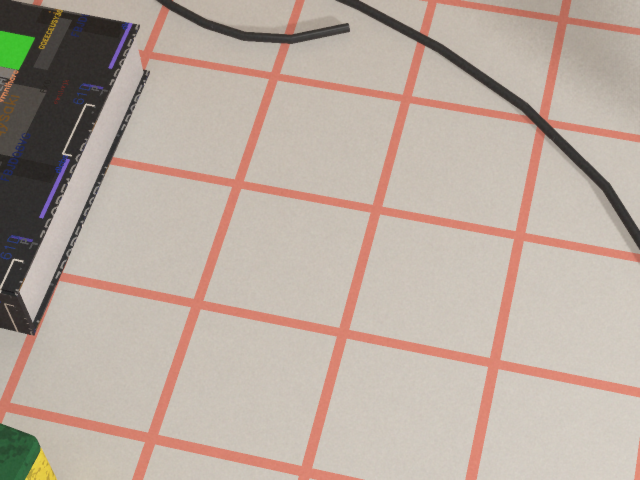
> Guess how far pixel (74, 229) is from the lens. Report lengths in cm.
around 47.9 centimetres
> Depth to pixel (376, 141), please. Report lengths in cm.
around 49.6 centimetres
> What is the true 3D distance from pixel (376, 141) to pixel (11, 186)? Report lengths in cm.
around 13.2 centimetres
> How far off is pixel (60, 176) from whoever took this picture? Report lengths in cm.
around 45.9 centimetres
> how far away is pixel (31, 77) from the camera in this shot
Report lengths in cm.
around 48.3 centimetres
> Depth estimate for pixel (11, 186), please. Report lengths in cm.
around 45.8 centimetres
